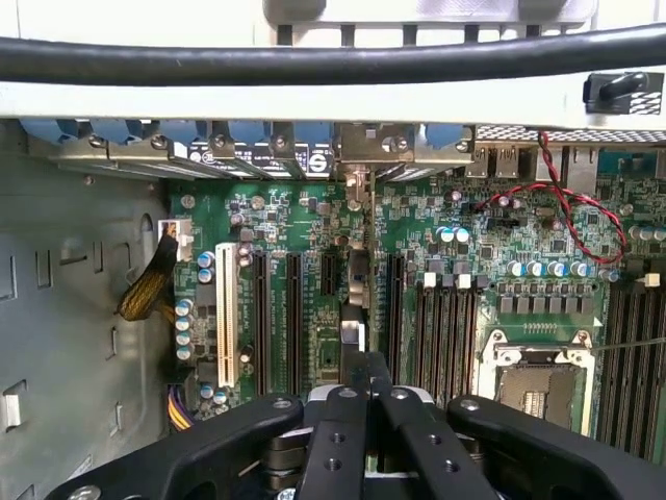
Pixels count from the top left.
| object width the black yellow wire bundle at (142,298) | 0.012m. |
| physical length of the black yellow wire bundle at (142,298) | 0.043m. |
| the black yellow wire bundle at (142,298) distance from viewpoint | 0.183m. |
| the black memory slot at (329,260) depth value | 0.248m. |
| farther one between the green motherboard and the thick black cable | The green motherboard. |
